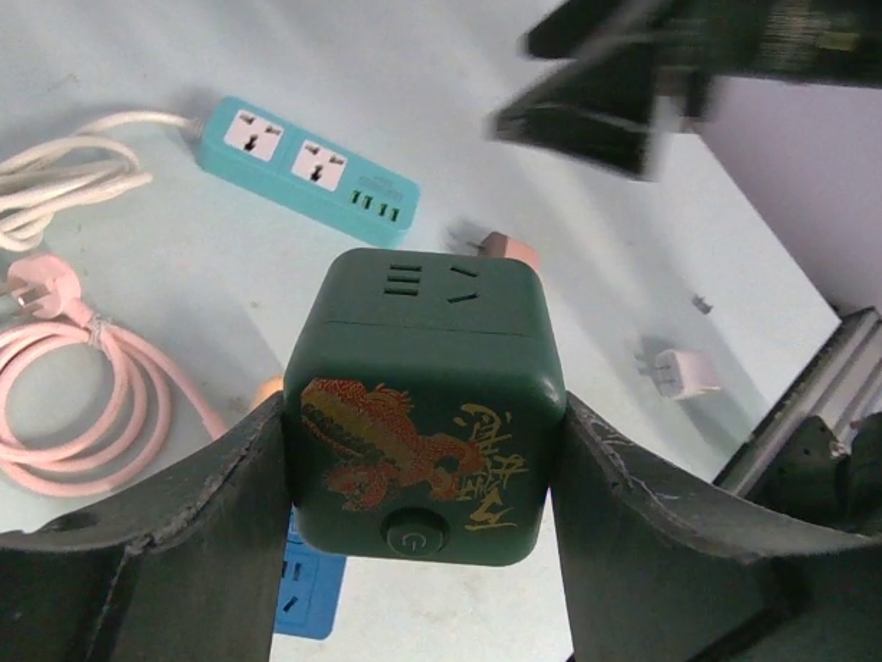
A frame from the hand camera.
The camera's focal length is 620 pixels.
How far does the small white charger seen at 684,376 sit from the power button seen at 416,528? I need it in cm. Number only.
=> 45.3
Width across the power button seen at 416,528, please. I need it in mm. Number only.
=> 14
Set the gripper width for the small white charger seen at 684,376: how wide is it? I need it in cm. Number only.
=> 5.2
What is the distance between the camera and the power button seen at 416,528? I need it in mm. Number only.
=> 131
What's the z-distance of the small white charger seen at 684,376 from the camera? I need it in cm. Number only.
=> 52.9
